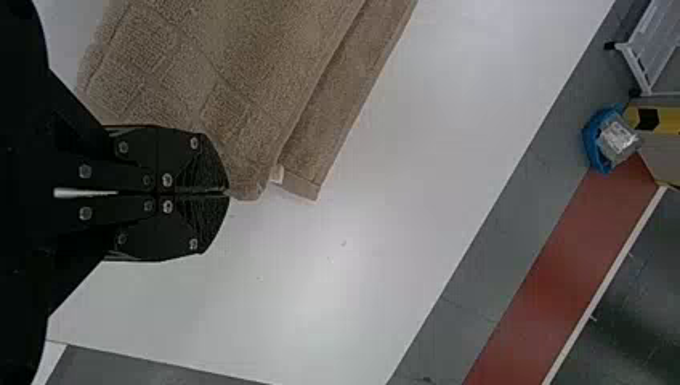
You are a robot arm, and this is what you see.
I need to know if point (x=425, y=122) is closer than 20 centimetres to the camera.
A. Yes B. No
B.
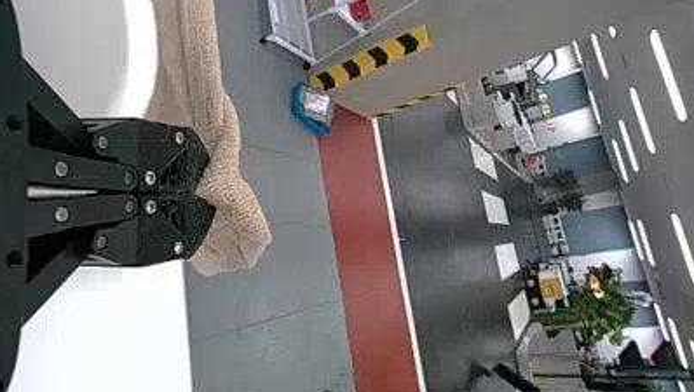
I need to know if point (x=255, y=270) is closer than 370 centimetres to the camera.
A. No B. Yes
B.
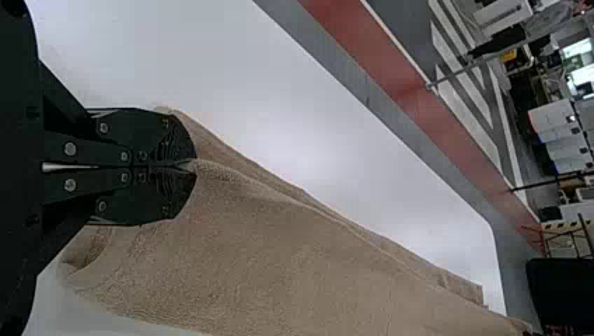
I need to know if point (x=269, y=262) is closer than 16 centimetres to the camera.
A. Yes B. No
B.
